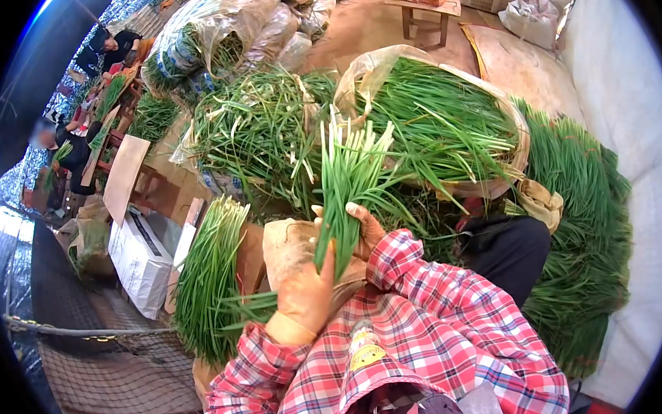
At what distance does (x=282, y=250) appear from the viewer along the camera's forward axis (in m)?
0.45

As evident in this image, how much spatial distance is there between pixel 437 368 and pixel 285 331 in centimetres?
20.2

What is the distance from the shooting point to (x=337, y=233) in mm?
349

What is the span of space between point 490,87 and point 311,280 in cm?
72.9

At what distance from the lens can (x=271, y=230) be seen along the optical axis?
18.41 inches

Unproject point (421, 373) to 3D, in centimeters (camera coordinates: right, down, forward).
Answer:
(8.9, 16.7, 17.3)

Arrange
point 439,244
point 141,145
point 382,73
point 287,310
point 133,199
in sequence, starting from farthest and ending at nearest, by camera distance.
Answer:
1. point 133,199
2. point 141,145
3. point 439,244
4. point 382,73
5. point 287,310

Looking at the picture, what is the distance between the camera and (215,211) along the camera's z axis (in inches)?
22.82

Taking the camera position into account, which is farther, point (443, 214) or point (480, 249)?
point (443, 214)

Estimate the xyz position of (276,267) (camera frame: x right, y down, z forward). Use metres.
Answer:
(-0.108, 0.120, 0.439)

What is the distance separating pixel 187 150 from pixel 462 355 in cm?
85.0

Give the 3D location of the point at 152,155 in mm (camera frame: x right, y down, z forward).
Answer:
(-1370, -396, 1344)

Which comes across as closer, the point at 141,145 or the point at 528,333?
the point at 528,333

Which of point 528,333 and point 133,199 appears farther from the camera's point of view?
point 133,199

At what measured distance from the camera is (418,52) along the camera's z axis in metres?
0.56

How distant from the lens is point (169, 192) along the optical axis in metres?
1.16

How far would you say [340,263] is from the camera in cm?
33.7

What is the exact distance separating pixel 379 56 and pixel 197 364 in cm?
112.3

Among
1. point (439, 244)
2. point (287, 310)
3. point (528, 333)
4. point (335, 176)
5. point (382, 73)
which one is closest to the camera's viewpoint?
point (528, 333)

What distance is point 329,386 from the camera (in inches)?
8.08

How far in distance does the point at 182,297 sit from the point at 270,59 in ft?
3.19

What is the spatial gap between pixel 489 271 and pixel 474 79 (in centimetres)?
57.2

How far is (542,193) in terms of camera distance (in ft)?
1.62
